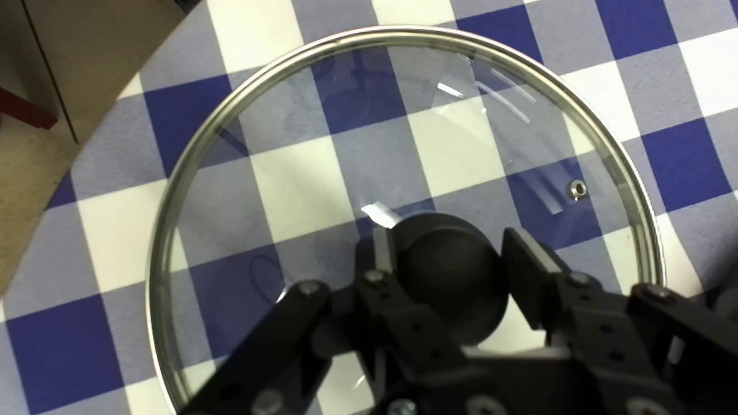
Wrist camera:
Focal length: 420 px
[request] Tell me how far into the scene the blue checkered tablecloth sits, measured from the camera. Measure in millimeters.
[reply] The blue checkered tablecloth has a depth from the camera of 232 mm.
